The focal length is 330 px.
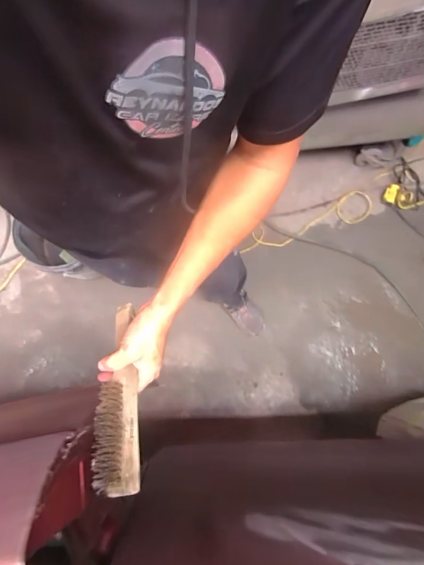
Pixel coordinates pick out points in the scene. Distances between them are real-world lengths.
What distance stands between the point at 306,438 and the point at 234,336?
1.500 ft

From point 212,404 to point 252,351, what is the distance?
257 mm

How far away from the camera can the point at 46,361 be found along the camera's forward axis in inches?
51.55

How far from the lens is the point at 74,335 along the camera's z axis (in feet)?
4.391

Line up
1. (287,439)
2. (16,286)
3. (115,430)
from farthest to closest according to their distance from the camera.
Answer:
(16,286), (287,439), (115,430)

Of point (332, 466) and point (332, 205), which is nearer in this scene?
point (332, 466)

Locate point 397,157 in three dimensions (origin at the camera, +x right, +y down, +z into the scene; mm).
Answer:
(803, -542, 1418)

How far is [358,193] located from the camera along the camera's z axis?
142.1 centimetres

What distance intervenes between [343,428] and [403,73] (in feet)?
3.807

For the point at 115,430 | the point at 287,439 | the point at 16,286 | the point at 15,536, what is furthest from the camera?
the point at 16,286

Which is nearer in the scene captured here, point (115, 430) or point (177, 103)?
point (177, 103)

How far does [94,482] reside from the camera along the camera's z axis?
0.362 m

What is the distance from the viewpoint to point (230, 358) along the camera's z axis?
1307 millimetres

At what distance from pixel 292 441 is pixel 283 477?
0.414 feet

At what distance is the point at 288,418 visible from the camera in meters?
1.284

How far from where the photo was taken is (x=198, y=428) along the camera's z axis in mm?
1270

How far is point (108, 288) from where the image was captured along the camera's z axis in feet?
4.457

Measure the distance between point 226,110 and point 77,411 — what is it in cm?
133.3

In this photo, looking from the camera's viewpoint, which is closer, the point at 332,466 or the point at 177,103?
the point at 177,103

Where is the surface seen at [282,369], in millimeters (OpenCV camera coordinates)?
(276, 340, 1275)

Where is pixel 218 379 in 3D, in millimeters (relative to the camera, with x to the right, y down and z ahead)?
(24, 384, 1293)

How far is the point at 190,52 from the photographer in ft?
0.663

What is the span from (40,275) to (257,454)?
1134 millimetres
